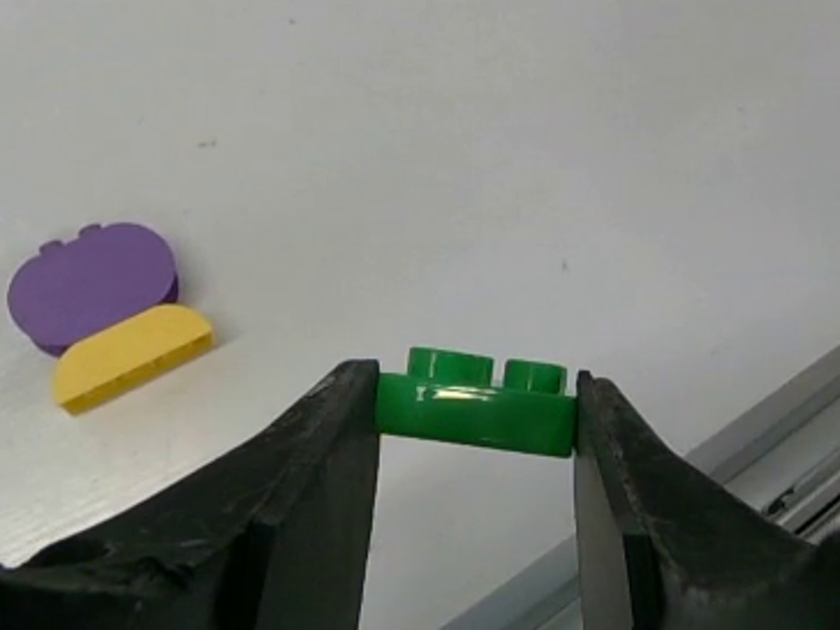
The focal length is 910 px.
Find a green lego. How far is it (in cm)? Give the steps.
Pixel: (447, 401)
Edge pixels: (472, 444), (483, 356)
Apparent span = sqrt((483 - 472)^2 + (444 - 356)^2) = 89 px
Physical span: about 1.4 cm
Depth = focal length * physical span / apparent span = 910 * 1.4 / 89 = 14.3 cm
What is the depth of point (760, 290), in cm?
48.0
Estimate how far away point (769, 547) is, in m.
0.076
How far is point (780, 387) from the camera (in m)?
0.469
